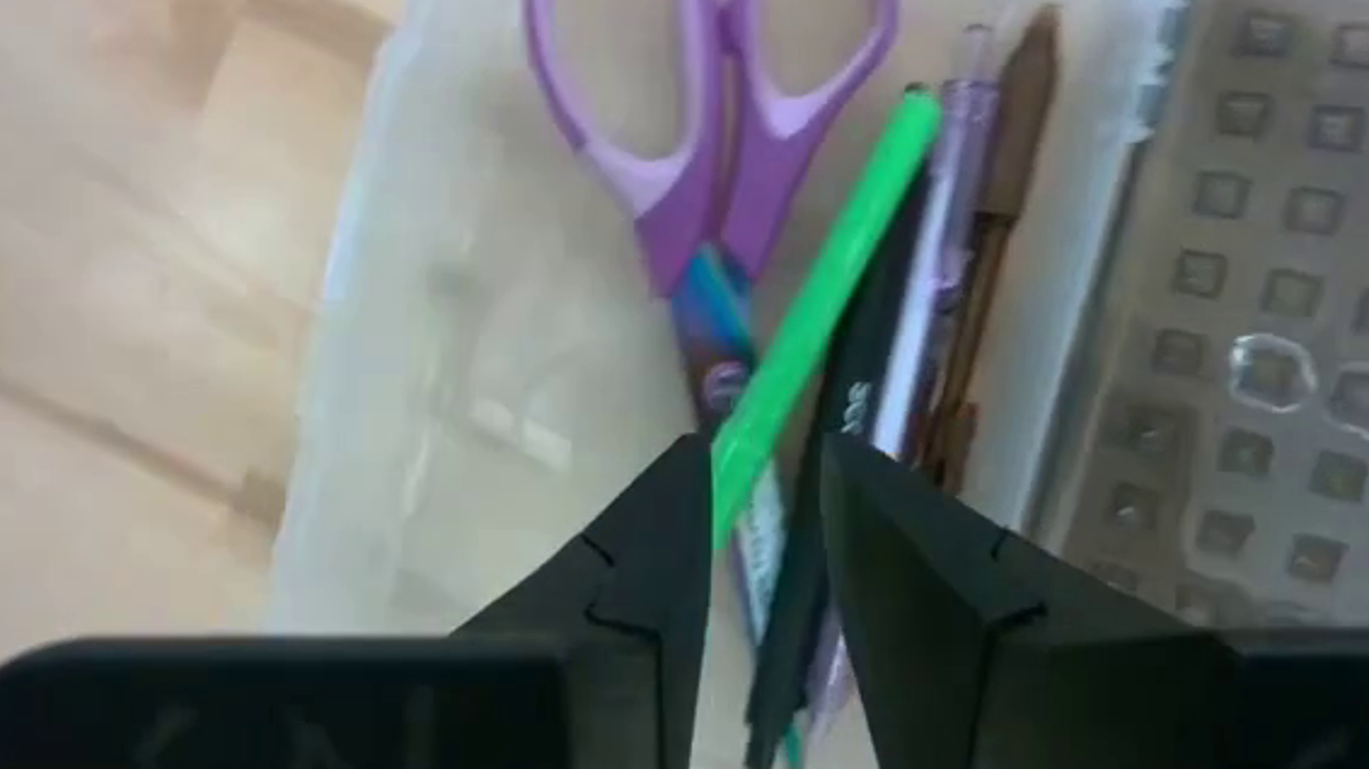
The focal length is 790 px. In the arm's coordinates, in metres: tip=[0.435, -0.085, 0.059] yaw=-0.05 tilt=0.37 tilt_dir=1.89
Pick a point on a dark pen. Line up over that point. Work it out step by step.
Dark pen: at (862, 354)
Spot straight below the gripper: (791, 432)
Error right in the picture ≈ 0.014 m
Error up in the picture ≈ 0.016 m
Picture right, in the arm's axes = (cos(yaw), sin(yaw)) = (cos(-0.05), sin(-0.05)) = (0.999, -0.050)
Picture up, in the arm's axes = (-sin(yaw), cos(yaw)) = (0.050, 0.999)
Move = error right × picture right + error up × picture up = 0.014 × (0.999, -0.050) + 0.016 × (0.050, 0.999) = (0.015, 0.015) m
Target = tip + move = (0.435, -0.085) + (0.015, 0.015) = (0.450, -0.070) m
Length of the move = √(0.015² + 0.015²) = 0.021 m
Lined up before moving (within 0.02 m)? 0.021 ≥ 0.02, so no
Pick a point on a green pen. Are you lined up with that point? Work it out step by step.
Green pen: at (838, 262)
Spot straight below the gripper: (791, 432)
Error right in the picture ≈ 0.009 m
Error up in the picture ≈ 0.035 m
Picture right, in the arm's axes = (cos(yaw), sin(yaw)) = (cos(-0.05), sin(-0.05)) = (0.999, -0.050)
Picture up, in the arm's axes = (-sin(yaw), cos(yaw)) = (0.050, 0.999)
Move = error right × picture right + error up × picture up = 0.009 × (0.999, -0.050) + 0.035 × (0.050, 0.999) = (0.011, 0.035) m
Target = tip + move = (0.435, -0.085) + (0.011, 0.035) = (0.446, -0.050) m
Length of the move = √(0.011² + 0.035²) = 0.037 m
Lined up (within 0.02 m)? 0.037 ≥ 0.02, so no
